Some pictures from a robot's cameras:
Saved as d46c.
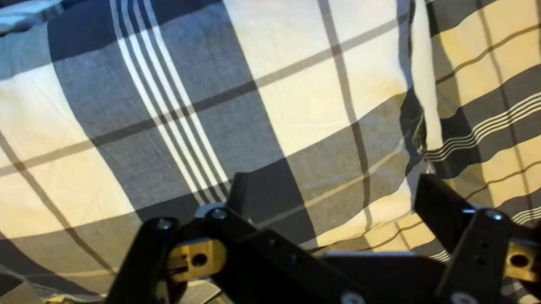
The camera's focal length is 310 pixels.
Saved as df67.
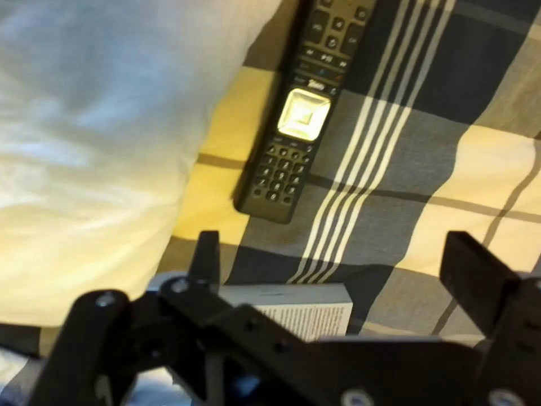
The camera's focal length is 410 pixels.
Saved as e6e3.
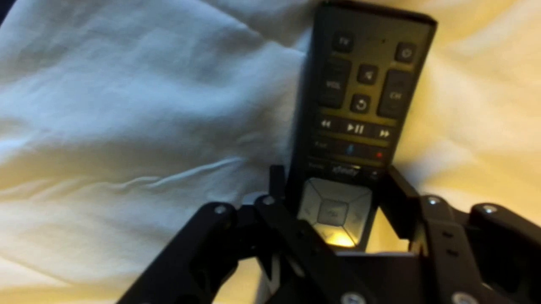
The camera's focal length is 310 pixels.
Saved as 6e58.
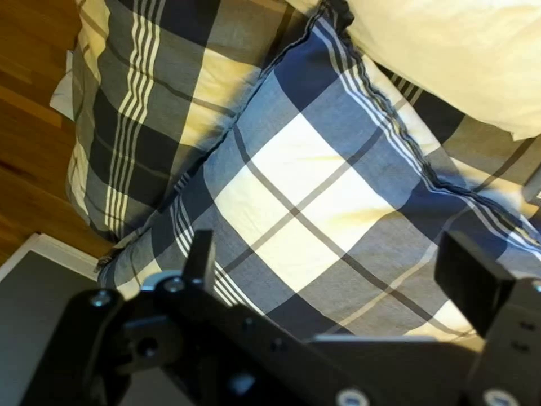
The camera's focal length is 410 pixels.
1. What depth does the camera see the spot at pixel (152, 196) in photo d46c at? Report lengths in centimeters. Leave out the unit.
30.5
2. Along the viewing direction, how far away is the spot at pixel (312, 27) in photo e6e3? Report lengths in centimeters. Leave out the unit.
14.5
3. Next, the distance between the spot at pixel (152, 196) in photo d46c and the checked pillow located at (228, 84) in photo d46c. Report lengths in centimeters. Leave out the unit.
13.3
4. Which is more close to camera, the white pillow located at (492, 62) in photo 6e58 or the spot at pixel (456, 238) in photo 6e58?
spot at pixel (456, 238) in photo 6e58
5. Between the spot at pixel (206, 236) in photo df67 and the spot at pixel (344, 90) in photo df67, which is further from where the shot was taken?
spot at pixel (344, 90) in photo df67
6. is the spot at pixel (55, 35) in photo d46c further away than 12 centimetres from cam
yes
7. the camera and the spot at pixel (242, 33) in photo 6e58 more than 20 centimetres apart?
yes
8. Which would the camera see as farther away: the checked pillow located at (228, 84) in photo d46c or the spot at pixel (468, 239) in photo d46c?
checked pillow located at (228, 84) in photo d46c
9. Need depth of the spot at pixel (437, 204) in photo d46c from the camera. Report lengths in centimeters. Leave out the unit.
13.8
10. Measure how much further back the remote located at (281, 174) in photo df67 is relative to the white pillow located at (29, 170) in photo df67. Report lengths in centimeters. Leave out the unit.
8.6
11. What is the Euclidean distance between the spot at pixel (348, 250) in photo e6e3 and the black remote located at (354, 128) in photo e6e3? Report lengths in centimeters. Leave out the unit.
6.2
